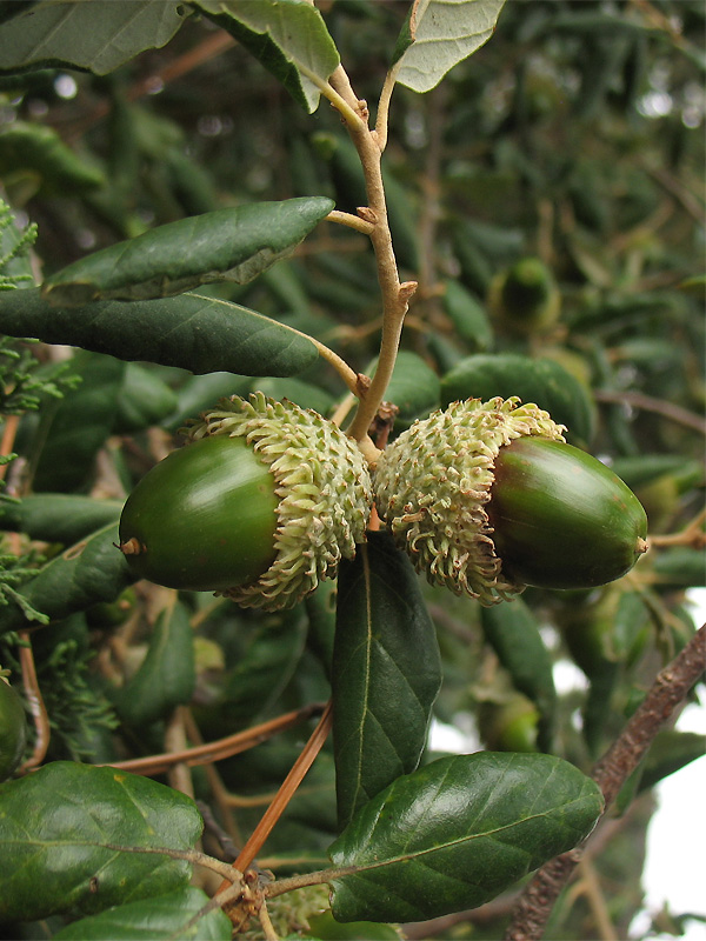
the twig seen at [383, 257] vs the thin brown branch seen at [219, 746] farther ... the thin brown branch
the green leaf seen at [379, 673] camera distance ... 165 mm
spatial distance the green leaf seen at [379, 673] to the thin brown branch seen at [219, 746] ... 36 mm
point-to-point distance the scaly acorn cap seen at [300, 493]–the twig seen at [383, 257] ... 31 mm
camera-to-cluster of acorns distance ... 163 mm
